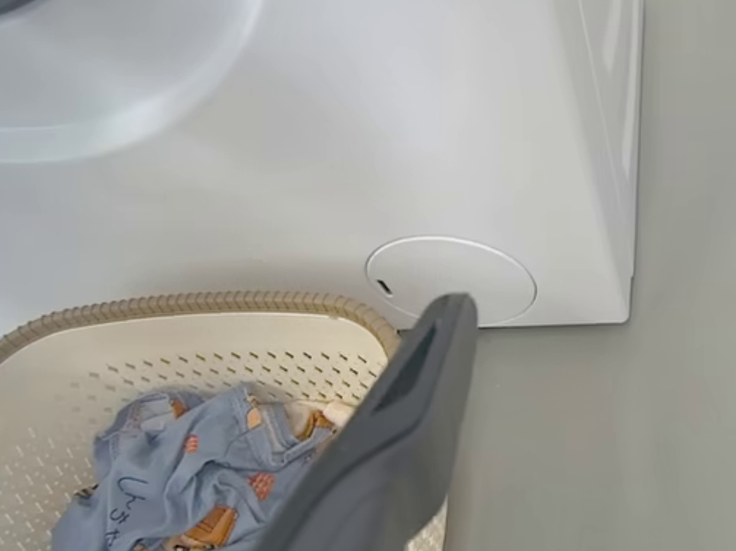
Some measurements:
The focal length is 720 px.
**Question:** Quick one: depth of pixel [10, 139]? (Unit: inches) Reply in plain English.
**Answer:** Looks like 17.6 inches.

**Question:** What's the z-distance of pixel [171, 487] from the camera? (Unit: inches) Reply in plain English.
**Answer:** The camera is 18.4 inches from pixel [171, 487].

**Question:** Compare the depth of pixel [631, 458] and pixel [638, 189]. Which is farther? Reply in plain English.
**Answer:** Pixel [638, 189], it's more distant.

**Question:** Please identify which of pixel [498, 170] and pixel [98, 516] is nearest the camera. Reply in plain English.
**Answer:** Going with pixel [498, 170].

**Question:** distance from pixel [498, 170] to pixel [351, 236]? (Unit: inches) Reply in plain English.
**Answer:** It's about 4.3 inches.

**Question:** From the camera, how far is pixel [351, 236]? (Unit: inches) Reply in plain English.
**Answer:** Pixel [351, 236] sits about 17.1 inches away.

